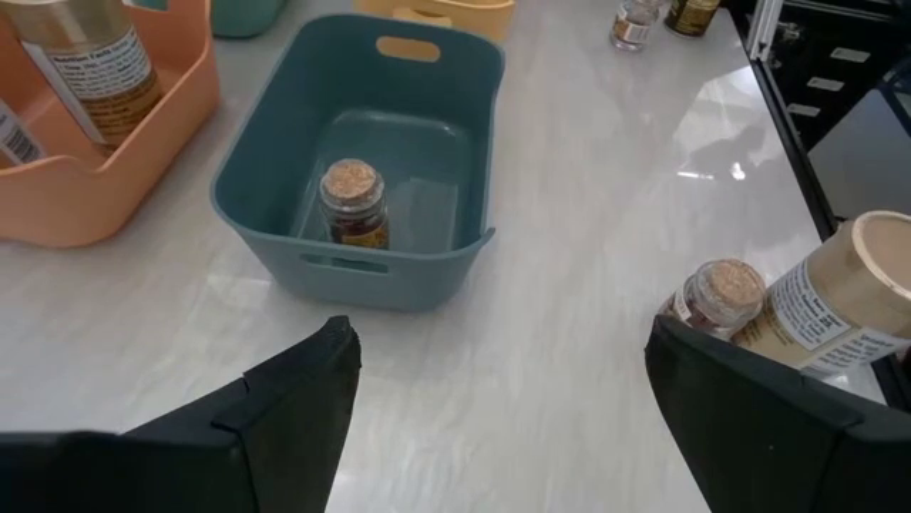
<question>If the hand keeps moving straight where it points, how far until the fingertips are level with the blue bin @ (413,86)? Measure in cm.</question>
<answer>~28.7 cm</answer>
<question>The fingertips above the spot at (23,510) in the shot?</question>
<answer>yes</answer>
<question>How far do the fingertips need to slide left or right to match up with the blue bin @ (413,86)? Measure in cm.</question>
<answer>4.7 cm left</answer>
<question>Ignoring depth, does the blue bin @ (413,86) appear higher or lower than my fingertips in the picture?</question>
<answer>higher</answer>
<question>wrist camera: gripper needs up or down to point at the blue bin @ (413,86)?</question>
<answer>up</answer>
